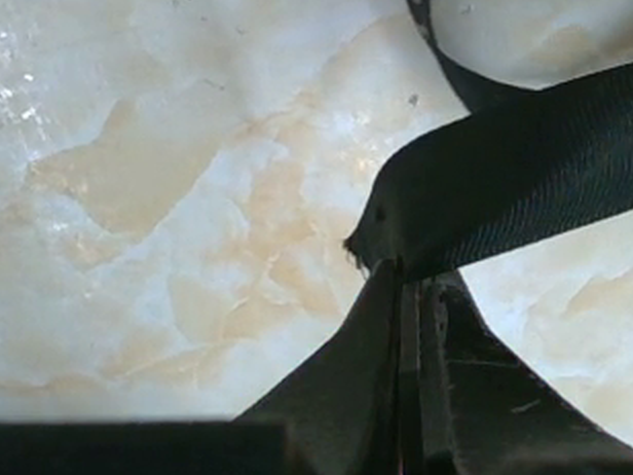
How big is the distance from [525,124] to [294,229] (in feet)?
0.318

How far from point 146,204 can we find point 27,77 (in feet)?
0.127

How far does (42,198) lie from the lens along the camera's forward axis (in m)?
0.212

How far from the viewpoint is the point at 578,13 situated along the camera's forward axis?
0.633ft

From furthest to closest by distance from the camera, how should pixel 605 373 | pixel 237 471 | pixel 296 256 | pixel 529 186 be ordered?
pixel 605 373
pixel 296 256
pixel 529 186
pixel 237 471

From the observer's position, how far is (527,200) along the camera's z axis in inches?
5.01

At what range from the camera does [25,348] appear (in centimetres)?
23.2

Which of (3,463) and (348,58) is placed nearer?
(3,463)

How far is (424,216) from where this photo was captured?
13.1cm

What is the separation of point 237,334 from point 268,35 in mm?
78

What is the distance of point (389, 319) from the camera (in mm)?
113

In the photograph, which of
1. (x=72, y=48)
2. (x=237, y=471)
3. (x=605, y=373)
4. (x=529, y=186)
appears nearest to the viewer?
(x=237, y=471)

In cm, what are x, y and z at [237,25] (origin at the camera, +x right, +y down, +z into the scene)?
(-1.7, -4.6, 19.3)

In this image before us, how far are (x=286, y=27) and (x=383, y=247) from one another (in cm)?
7.2

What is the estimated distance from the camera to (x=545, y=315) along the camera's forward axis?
0.233 meters

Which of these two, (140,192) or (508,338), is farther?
(508,338)

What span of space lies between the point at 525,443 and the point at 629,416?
0.193 meters

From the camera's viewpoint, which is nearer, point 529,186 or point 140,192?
point 529,186

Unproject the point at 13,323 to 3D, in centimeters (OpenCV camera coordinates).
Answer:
(-7.3, 2.0, 22.8)

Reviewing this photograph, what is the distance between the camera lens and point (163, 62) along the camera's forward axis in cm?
19.7

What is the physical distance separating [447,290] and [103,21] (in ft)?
0.348

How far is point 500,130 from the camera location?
130 mm

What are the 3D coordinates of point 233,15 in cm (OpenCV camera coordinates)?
(-1.8, -4.8, 19.2)
